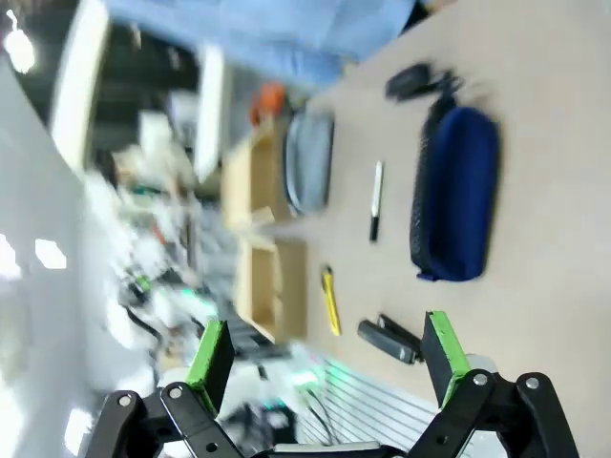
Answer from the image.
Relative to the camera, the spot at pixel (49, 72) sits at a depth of 3.85 m.
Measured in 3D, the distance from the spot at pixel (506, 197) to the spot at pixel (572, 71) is 0.18 m.
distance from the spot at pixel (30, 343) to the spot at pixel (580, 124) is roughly 3.98 m
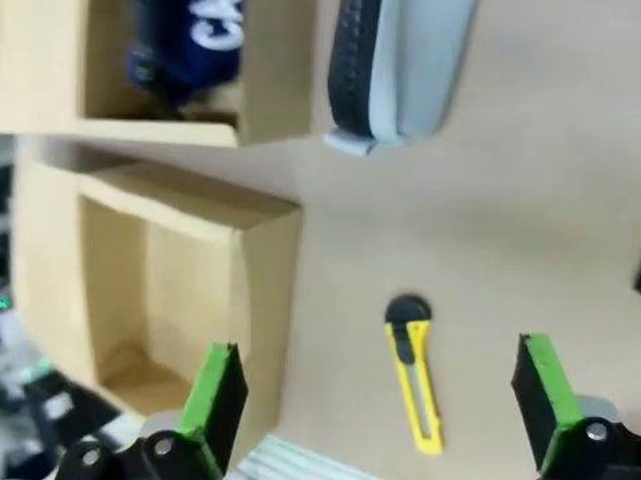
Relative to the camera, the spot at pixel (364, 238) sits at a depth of 0.37 m.
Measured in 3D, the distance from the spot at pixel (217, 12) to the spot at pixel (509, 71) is 0.23 m.
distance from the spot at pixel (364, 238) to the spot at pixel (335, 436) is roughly 0.20 m
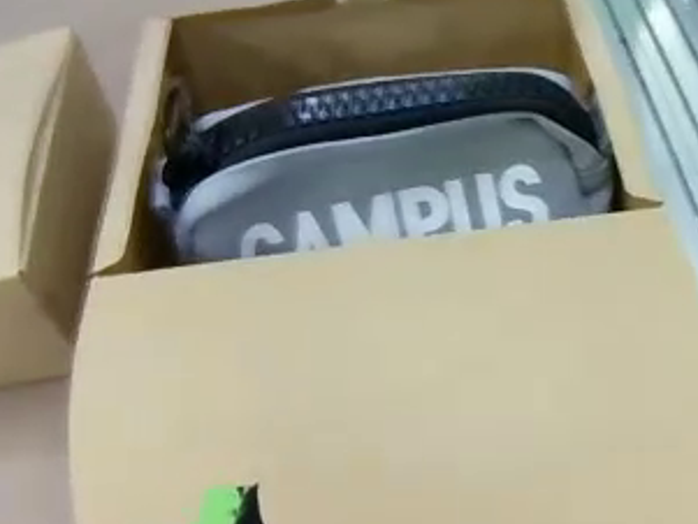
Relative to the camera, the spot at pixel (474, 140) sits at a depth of 0.38 m.
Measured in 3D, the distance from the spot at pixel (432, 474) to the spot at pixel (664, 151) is 0.45 m.
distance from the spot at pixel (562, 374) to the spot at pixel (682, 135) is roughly 0.43 m
